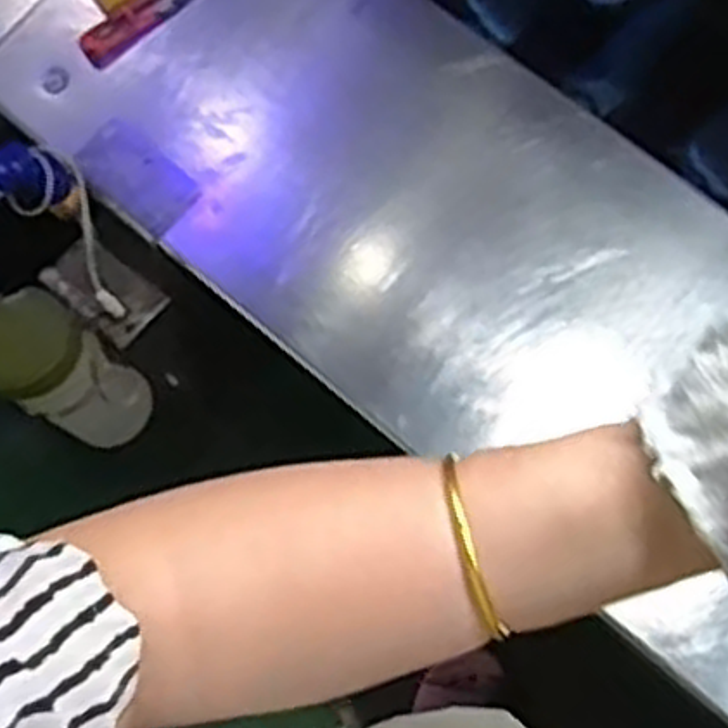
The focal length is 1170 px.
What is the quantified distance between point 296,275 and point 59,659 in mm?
464

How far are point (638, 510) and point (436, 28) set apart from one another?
20.97 inches

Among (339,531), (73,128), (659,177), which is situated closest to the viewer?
(339,531)

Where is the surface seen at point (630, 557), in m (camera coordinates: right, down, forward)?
(0.080, 0.058, 0.343)

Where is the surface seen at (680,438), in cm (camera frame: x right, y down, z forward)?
(9.0, 2.1, 32.4)

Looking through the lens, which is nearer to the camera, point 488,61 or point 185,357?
point 488,61

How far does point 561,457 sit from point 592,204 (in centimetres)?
40.0

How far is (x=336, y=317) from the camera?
741mm

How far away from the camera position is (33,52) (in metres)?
0.858

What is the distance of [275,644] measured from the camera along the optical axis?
0.351 meters

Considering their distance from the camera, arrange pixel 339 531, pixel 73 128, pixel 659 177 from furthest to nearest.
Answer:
1. pixel 73 128
2. pixel 659 177
3. pixel 339 531

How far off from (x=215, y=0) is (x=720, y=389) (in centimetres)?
61.6

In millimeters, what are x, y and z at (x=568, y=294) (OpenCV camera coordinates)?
(123, -41, 703)

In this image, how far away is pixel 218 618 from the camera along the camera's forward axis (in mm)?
349

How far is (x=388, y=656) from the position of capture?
0.363m

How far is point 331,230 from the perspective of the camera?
76.5cm

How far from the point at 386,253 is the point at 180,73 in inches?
7.92

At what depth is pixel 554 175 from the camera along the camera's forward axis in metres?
0.734

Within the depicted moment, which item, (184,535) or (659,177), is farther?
(659,177)

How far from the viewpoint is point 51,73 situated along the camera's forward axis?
33.42 inches

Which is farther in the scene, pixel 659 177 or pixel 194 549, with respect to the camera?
pixel 659 177

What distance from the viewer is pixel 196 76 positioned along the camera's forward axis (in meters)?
0.823

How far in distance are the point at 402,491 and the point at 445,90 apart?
1.565ft
